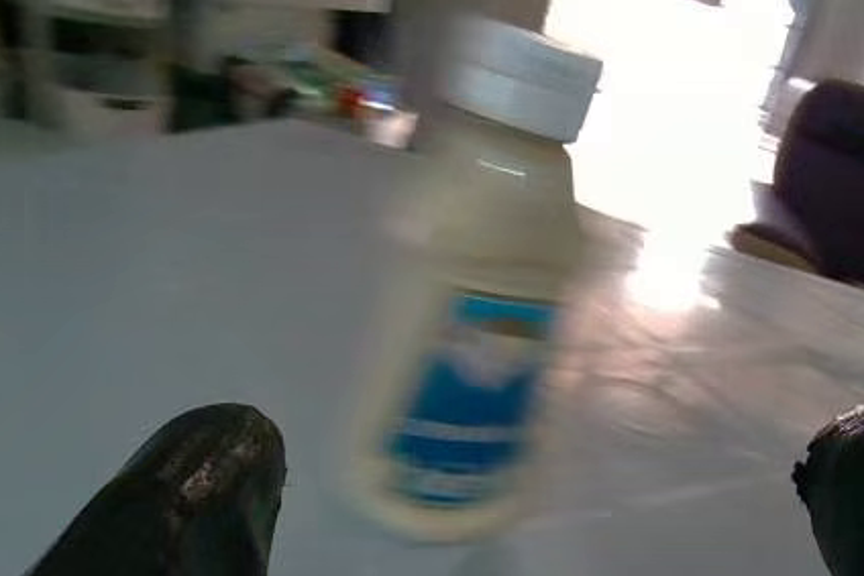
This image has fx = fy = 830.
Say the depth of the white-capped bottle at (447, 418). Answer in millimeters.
224 mm
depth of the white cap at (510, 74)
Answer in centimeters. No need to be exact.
19 cm
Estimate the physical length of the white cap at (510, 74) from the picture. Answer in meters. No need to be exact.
0.03 m
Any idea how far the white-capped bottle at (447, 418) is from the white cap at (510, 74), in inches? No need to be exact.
3 in
